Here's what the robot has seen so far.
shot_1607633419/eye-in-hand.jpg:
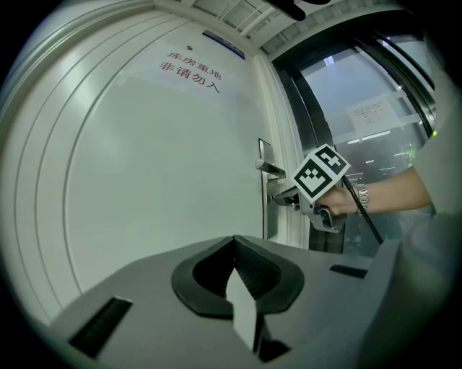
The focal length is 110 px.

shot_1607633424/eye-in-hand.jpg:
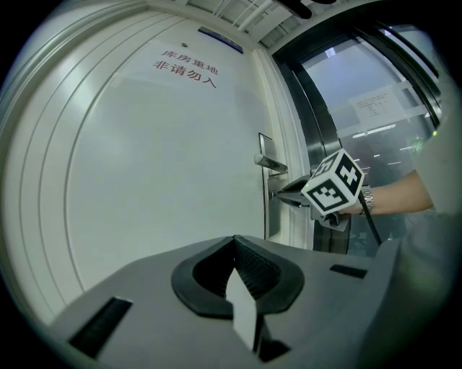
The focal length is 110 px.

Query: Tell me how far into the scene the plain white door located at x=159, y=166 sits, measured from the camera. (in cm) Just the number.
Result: 16.4
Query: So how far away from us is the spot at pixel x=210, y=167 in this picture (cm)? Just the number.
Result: 21.9
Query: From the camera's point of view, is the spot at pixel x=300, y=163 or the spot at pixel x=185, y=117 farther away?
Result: spot at pixel x=300, y=163
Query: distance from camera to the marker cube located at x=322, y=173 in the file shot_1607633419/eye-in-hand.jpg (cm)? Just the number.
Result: 14.1
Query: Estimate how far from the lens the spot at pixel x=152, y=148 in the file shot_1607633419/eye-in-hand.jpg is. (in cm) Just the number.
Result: 15.7
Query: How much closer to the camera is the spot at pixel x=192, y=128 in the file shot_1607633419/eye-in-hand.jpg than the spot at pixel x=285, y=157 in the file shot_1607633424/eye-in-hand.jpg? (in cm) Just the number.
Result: 14.1
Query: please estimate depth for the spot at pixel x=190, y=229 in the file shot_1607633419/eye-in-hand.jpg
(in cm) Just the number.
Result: 18.1
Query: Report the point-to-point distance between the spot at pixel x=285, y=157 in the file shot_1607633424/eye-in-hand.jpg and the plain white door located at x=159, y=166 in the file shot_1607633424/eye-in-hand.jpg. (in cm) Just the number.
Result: 36.9
